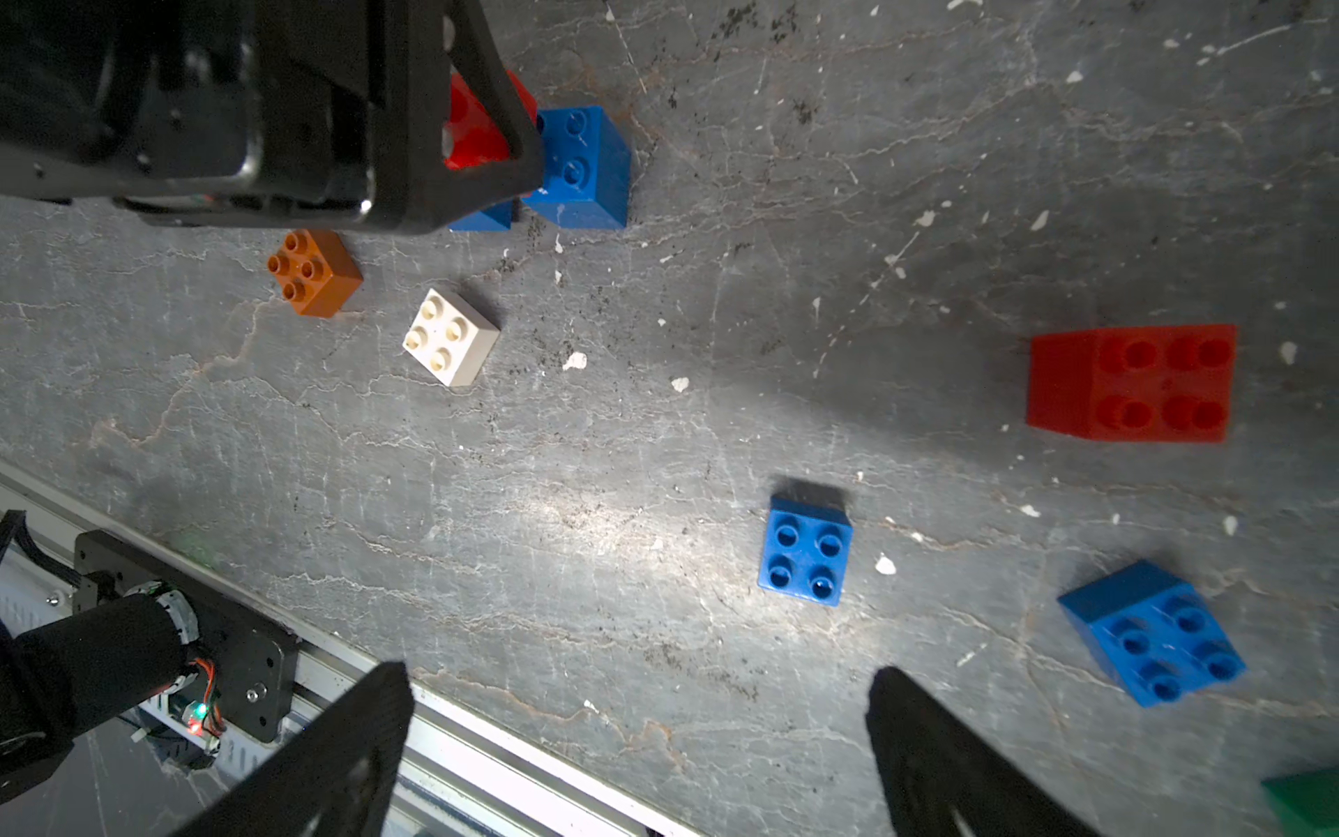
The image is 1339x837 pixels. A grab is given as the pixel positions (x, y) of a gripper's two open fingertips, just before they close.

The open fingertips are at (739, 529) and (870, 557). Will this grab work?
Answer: Yes

